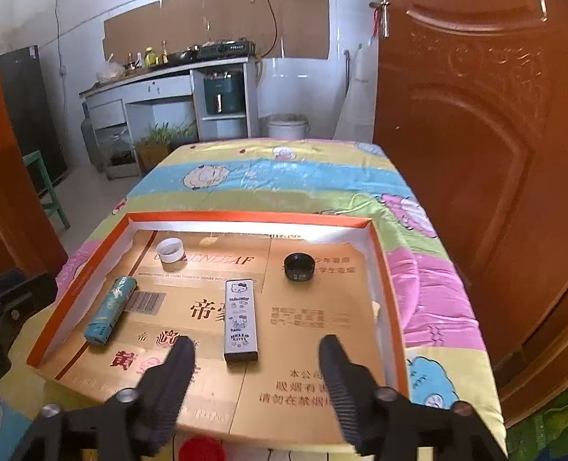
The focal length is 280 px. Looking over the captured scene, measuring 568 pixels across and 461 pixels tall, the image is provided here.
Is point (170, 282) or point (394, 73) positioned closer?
point (170, 282)

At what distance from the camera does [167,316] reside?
0.220m

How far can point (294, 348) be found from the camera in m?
0.198

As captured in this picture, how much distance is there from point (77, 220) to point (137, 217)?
5.084 feet

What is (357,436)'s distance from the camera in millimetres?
61

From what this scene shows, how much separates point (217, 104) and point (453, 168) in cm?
147.8

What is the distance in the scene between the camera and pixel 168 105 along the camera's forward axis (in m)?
1.740

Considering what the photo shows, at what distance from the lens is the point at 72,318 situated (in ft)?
0.660

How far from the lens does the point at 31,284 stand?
9.6cm

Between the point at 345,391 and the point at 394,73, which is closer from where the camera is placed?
the point at 345,391

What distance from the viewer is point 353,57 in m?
1.712

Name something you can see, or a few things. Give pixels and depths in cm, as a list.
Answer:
- black cap (298,266): 26.1 cm
- teal lighter (111,311): 20.7 cm
- white bottle cap (170,249): 28.1 cm
- red cap (202,456): 12.5 cm
- orange-rimmed cardboard tray (389,298): 21.1 cm
- white Hello Kitty lighter (242,321): 20.4 cm

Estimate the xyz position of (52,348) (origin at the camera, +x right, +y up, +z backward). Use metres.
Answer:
(-0.211, -0.100, -0.165)

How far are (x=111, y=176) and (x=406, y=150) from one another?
78.99 inches

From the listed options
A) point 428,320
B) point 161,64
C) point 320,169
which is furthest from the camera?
point 161,64

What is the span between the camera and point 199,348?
7.65 inches

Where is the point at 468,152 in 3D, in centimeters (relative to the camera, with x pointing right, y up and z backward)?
(43.6, 20.0, -52.2)

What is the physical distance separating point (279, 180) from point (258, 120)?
149.4 centimetres
